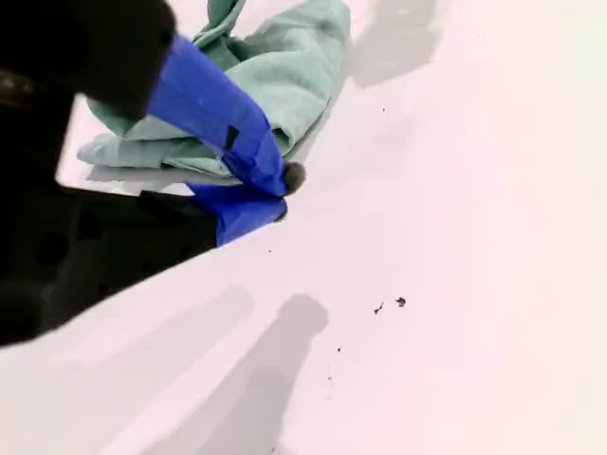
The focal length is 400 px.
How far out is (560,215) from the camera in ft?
0.46

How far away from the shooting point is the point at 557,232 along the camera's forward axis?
0.14 m

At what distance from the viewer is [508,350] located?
0.11 meters

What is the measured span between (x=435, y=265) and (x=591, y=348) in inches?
1.96

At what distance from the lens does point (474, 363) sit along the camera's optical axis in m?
0.11

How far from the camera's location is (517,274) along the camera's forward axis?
129 mm

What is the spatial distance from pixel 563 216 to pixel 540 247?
0.02 m

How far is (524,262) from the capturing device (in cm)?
13.1

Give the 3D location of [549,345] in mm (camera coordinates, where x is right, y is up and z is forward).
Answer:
(59, -36, 109)

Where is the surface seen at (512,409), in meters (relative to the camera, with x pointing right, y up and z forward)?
(0.045, -0.050, 0.100)

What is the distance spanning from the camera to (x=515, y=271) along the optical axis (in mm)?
129

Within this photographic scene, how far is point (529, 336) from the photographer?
113 mm

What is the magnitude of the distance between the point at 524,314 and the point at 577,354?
0.02m

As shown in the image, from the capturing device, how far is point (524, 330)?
115 mm

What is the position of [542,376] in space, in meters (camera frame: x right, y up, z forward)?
(0.054, -0.043, 0.103)
